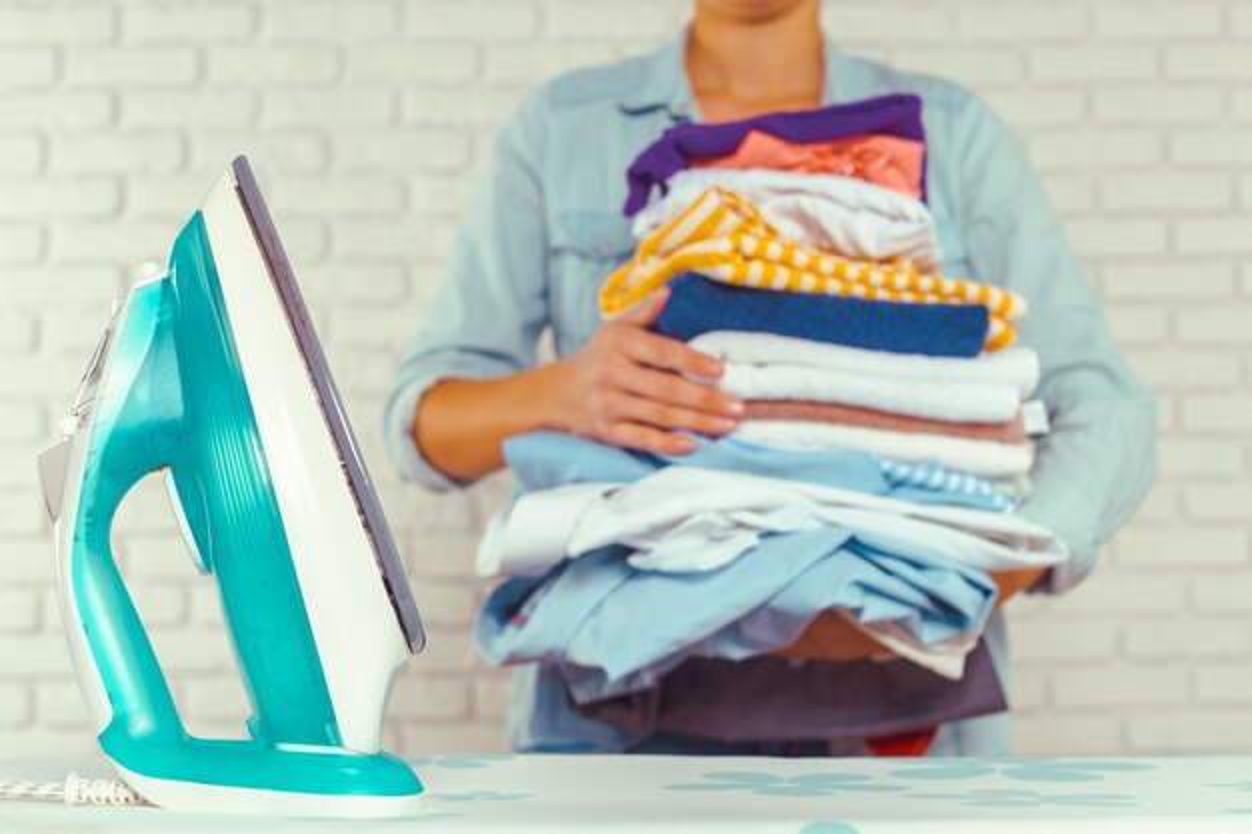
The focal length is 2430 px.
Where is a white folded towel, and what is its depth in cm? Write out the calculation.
Position in the image: (873, 363)
Opposite edges: (689, 343), (1037, 375)
Size in the image = √((1037 - 689)² + (375 - 343)²) = 349 px
Real size ≈ 23.3 cm
Depth = focal length · real size / size in the image = 2430 · 23.3 / 349 = 162.2 cm
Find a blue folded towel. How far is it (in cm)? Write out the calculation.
Position in the image: (823, 317)
Opposite edges: (667, 305), (983, 333)
Size in the image = √((983 - 667)² + (333 - 305)²) = 317 px
Real size ≈ 21.1 cm
Depth = focal length · real size / size in the image = 2430 · 21.1 / 317 = 161.7 cm
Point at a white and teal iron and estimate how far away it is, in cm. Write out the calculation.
Position in the image: (239, 525)
Opposite edges: (191, 219), (281, 813)
Size in the image = √((281 - 191)² + (813 - 219)²) = 601 px
Real size ≈ 29.3 cm
Depth = focal length · real size / size in the image = 2430 · 29.3 / 601 = 118.5 cm
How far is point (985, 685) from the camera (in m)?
1.676
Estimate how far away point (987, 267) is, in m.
1.916
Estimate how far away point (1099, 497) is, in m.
1.765
